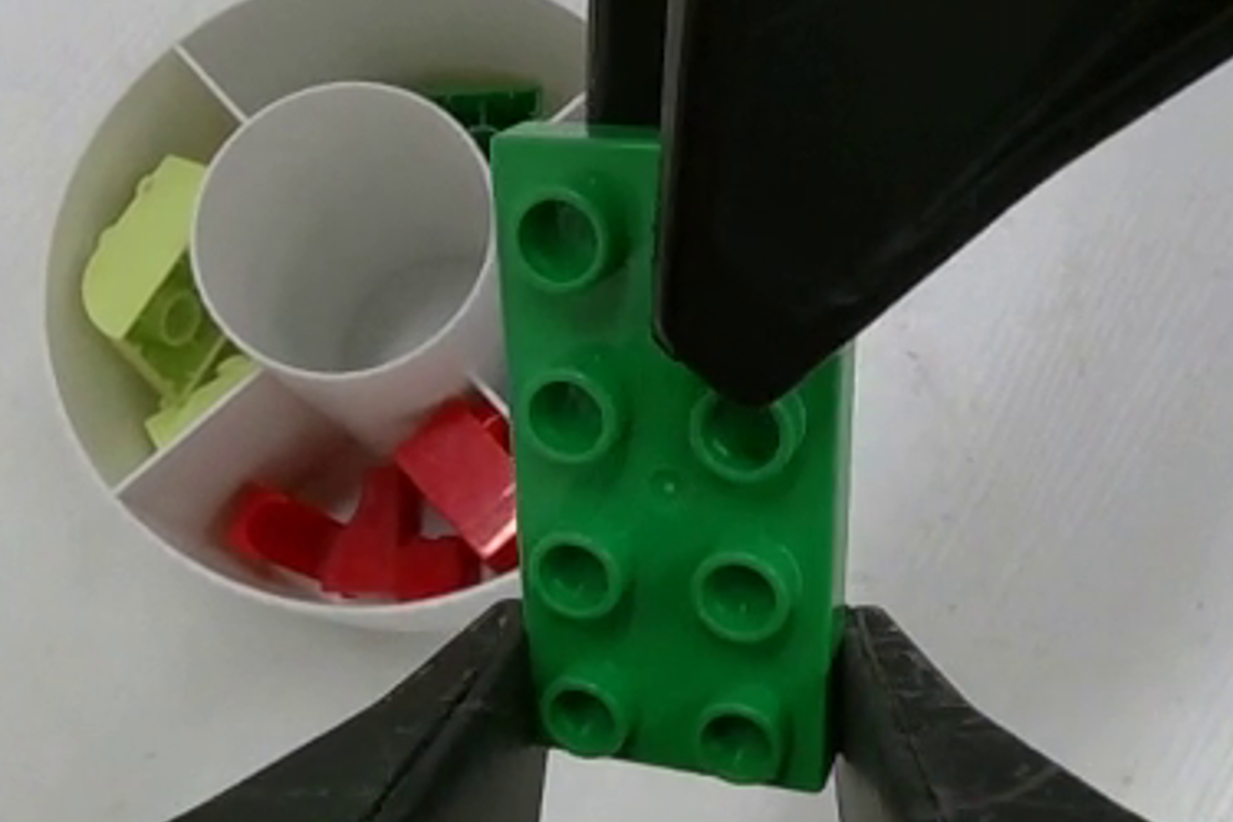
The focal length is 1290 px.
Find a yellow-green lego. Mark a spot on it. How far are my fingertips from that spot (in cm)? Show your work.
Where the fingertips would meet: at (685, 632), depth ≈ 14.9 cm
Yellow-green lego: at (146, 307), depth ≈ 28.4 cm
Forward = object depth − fingertip depth = 28.4 − 14.9 = 13.5 cm
Right of the fingertips ≈ -12.5 cm
Down from the fingertips ≈ -5.7 cm
Total distance = √(forward² + right² + down²) = √(13.5² + (-12.5)² + (-5.7)²) = 19.3 cm
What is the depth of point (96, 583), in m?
0.36
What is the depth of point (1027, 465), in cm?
36.2
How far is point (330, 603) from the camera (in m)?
0.27
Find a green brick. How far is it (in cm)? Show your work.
Position in the image: (678, 514)
Edges: (517, 467), (845, 444)
Span in the image = √((845 − 517)² + (467 − 444)²) = 329 px
Real span ≈ 3.2 cm
Distance from the camera = focal length × real span / span in the image = 1290 × 3.2 / 329 = 12.5 cm
